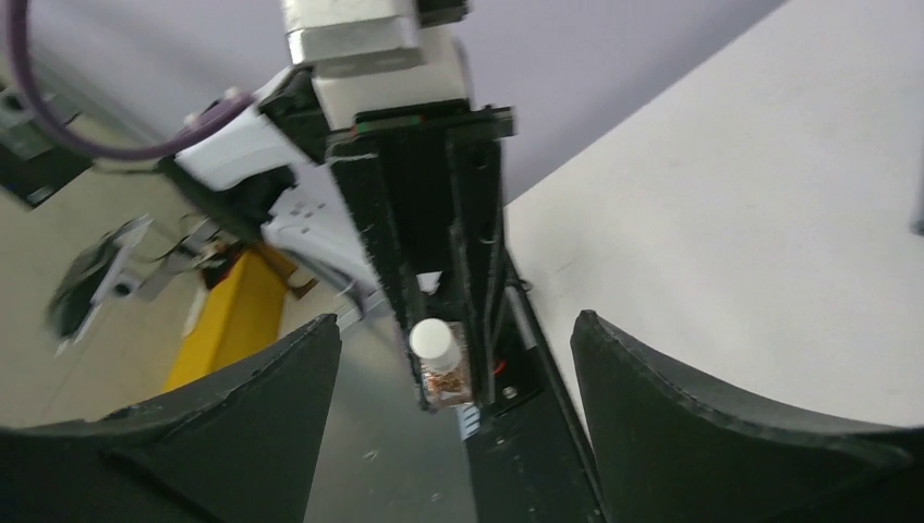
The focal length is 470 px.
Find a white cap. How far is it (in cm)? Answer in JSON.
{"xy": [434, 345], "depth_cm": 17.5}
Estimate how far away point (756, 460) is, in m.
0.058
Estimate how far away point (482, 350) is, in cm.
21.5
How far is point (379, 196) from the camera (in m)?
0.195
